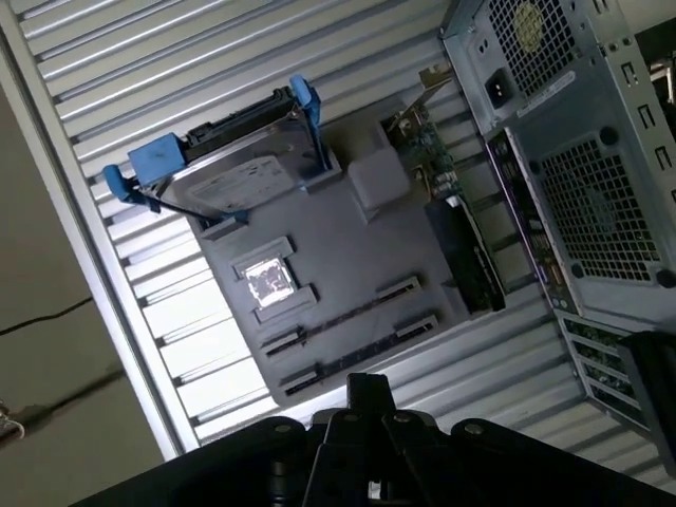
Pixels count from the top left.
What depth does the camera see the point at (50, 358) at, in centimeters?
Approx. 119.7 cm
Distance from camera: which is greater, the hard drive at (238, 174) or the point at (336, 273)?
The point at (336, 273)
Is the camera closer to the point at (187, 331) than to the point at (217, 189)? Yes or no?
No
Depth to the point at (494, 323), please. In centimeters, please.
Approx. 37.3 cm
